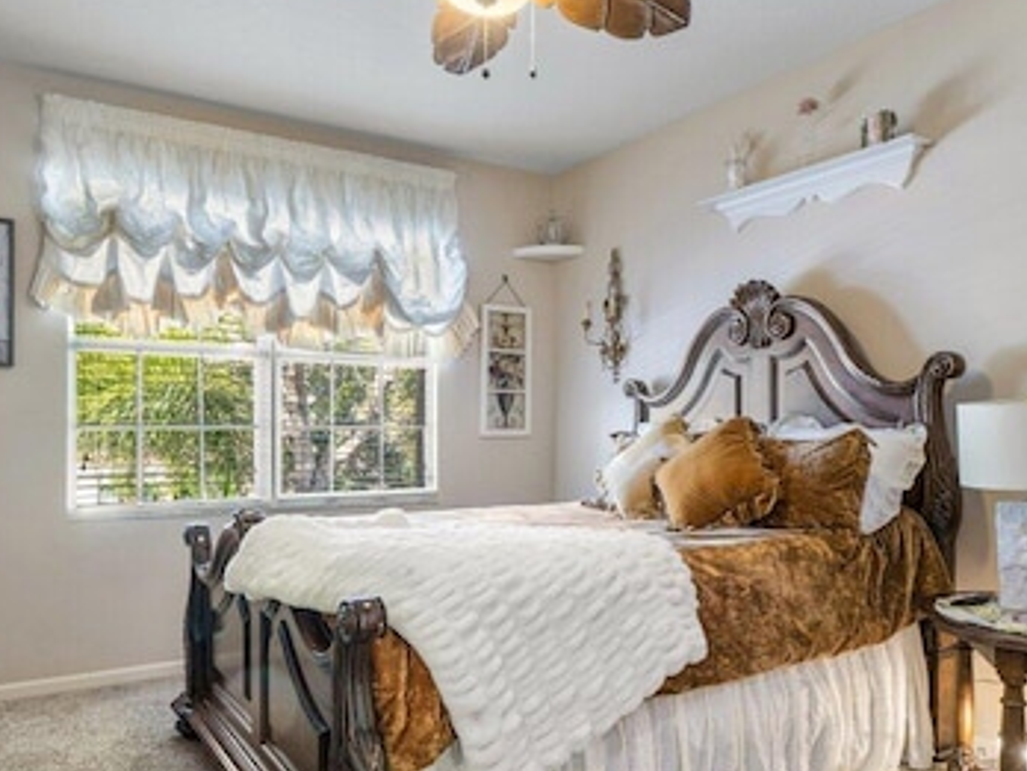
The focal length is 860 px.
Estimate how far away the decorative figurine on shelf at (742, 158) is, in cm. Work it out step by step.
Edges: (748, 132), (735, 191)
True size ≈ 26.9 cm
Size in the image = √((748 − 735)² + (191 − 132)²) = 60 px
Distance from the camera = focal length × true size ÷ size in the image = 860 × 26.9 ÷ 60 = 385.6 cm
